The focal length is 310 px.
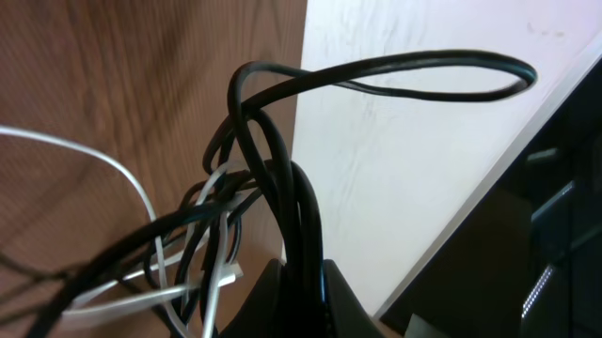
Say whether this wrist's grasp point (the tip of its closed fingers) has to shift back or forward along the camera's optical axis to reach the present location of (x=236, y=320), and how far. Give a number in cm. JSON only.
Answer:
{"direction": "back", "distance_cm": 3.4}

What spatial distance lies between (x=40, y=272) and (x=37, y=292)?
0.026 m

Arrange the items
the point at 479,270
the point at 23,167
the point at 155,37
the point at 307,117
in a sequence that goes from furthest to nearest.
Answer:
1. the point at 479,270
2. the point at 307,117
3. the point at 155,37
4. the point at 23,167

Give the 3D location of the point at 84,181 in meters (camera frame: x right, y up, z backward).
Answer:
(-0.210, -0.012, -0.290)

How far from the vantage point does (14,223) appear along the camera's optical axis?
0.253 m

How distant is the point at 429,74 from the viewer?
430 mm

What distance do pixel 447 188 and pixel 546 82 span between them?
0.221m

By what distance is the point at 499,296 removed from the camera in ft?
3.362

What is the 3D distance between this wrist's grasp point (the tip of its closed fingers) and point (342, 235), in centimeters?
71.2

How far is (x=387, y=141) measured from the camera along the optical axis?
0.539 m

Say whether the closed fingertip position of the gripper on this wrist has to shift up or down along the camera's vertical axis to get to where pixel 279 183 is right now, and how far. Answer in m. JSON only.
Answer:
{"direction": "up", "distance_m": 0.029}

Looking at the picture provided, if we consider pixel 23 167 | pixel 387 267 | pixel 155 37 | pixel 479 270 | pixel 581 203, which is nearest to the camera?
pixel 23 167

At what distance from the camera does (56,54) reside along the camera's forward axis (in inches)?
8.76

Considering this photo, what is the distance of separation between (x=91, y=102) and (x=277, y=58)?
0.277 meters

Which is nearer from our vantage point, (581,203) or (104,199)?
(104,199)

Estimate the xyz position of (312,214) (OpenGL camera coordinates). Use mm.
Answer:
(3, -13, -90)

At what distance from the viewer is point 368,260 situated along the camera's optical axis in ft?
2.607

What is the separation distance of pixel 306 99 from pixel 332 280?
1.732ft

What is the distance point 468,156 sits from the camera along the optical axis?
473 mm

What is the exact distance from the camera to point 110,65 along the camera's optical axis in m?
0.259

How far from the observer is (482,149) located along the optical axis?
456mm

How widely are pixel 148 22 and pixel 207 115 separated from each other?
13.8cm

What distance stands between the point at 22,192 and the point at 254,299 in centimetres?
28.2

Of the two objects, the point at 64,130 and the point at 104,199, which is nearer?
the point at 64,130

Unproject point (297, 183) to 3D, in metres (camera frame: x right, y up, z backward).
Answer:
(-0.002, -0.004, -0.097)

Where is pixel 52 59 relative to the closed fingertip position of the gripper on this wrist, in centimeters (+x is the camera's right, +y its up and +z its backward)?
(-18.3, 11.4, -12.6)

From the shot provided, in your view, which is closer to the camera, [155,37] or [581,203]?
[155,37]
